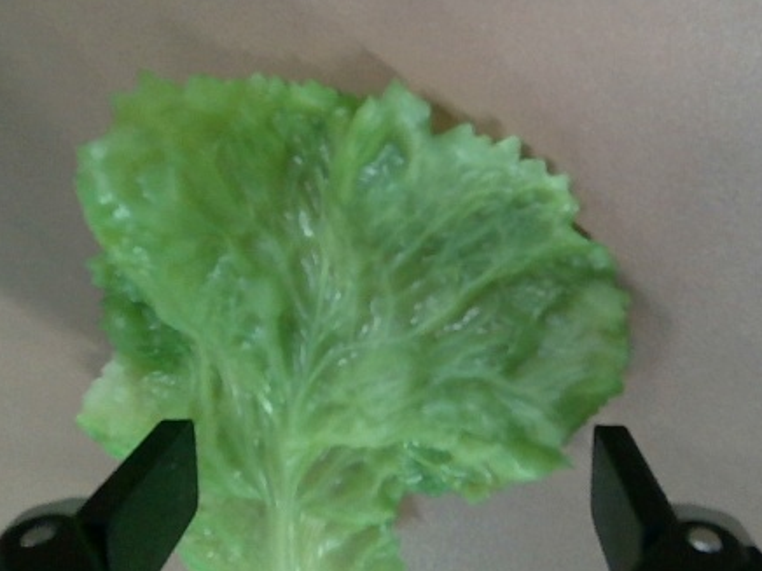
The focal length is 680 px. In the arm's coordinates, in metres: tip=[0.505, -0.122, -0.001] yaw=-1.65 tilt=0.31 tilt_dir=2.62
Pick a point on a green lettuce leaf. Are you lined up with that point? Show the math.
Green lettuce leaf: pixel (376, 311)
Going straight down, the gripper lands at: (400, 439)
Error right in the image ≈ 0.000 m
Error up in the image ≈ 0.046 m
Image right, in the arm's axes = (cos(yaw), sin(yaw)) = (cos(-1.65), sin(-1.65)) = (-0.079, -0.997)
Image up, in the arm's axes = (-sin(yaw), cos(yaw)) = (0.997, -0.079)
Move = error right * image right + error up * image up = 0.000 * (-0.079, -0.997) + 0.046 * (0.997, -0.079) = (0.046, -0.004) m
Target = tip + move = (0.505, -0.122) + (0.046, -0.004) = (0.551, -0.126) m
Length of the move = sqrt(0.046^2 + (-0.004)^2) = 0.046 m
Lined up (within 0.02 m)? 0.046 >= 0.02, so no
